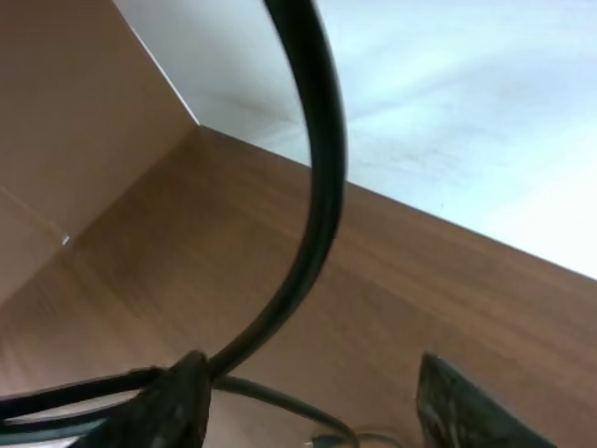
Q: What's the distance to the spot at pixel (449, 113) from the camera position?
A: about 46.3 centimetres
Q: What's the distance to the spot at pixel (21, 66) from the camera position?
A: about 77.4 centimetres
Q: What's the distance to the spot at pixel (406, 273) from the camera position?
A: about 60.3 centimetres
